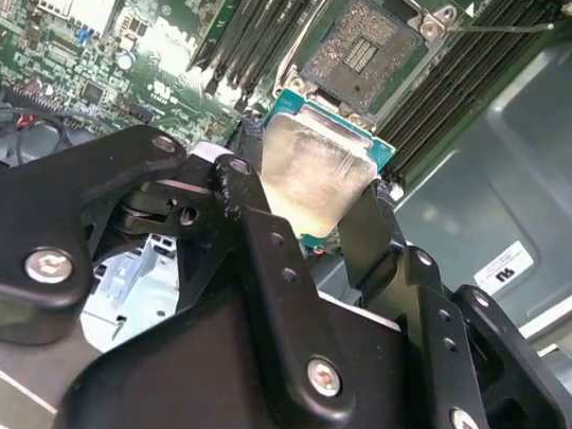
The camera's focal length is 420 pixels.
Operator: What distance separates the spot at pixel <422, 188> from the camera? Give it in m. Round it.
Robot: Its depth is about 0.30 meters.
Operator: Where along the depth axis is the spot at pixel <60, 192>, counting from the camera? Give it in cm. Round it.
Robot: It's 7 centimeters away.
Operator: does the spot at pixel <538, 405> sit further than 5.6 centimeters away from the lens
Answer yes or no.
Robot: Yes
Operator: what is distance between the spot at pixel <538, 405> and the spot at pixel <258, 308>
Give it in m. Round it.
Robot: The distance is about 0.06 meters.
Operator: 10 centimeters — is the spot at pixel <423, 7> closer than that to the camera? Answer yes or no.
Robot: No
